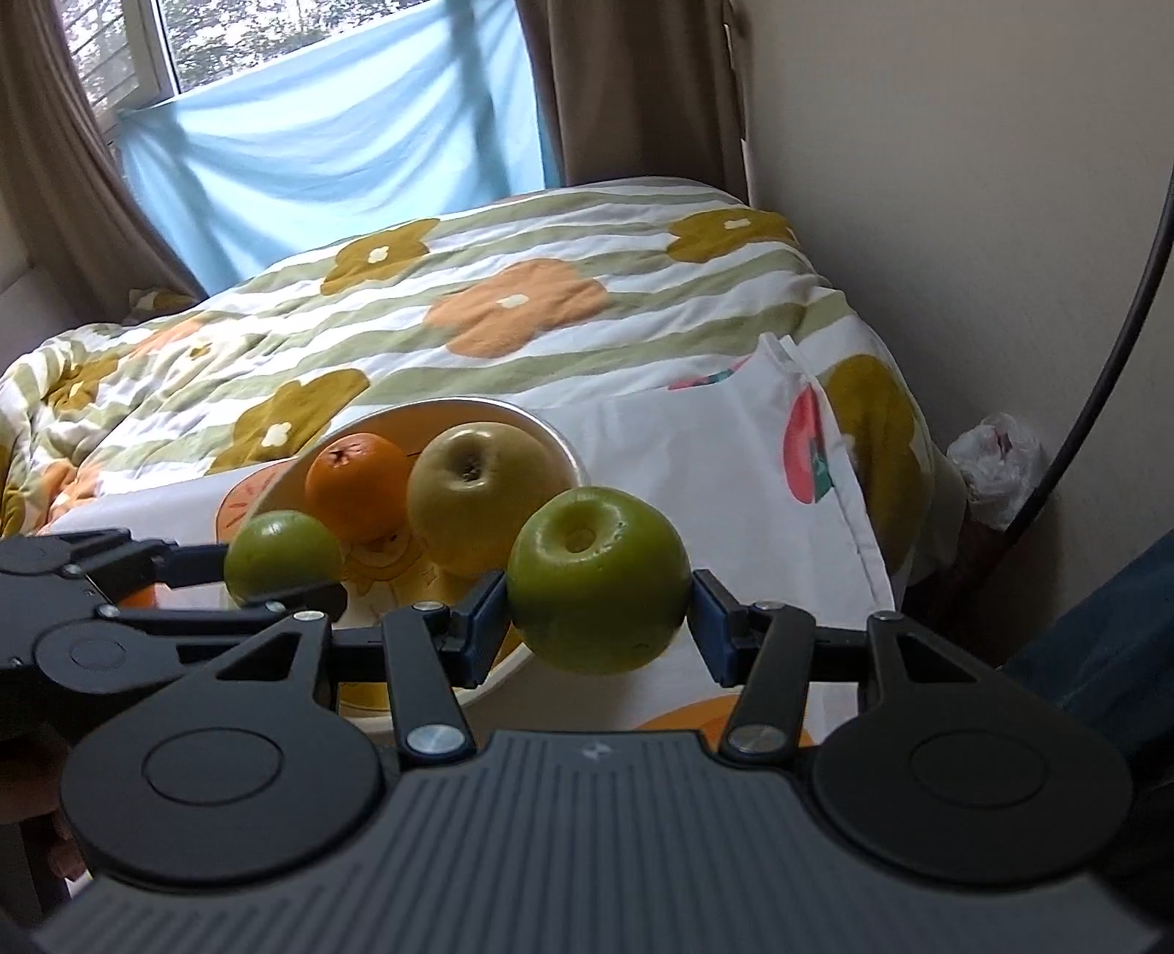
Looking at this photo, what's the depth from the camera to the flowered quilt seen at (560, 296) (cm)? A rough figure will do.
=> Seen from the camera, the flowered quilt lies at a depth of 83 centimeters.
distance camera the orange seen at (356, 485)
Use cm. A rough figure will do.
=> The camera sees the orange seen at (356, 485) at a depth of 25 centimeters.
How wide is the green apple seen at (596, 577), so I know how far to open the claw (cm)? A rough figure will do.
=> To fit around the green apple seen at (596, 577), the fingers should spread 4 centimeters.
